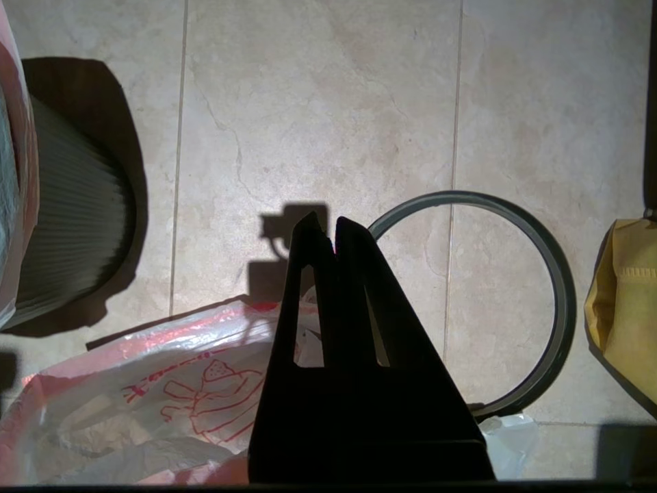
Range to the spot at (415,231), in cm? 49.2 centimetres
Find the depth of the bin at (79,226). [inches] 14.2 inches
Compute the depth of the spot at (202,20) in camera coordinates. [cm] 47.3 centimetres
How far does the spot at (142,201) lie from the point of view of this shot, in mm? 470 millimetres
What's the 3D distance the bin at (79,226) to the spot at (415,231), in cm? 33.4 centimetres
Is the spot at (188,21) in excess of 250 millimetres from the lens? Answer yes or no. Yes
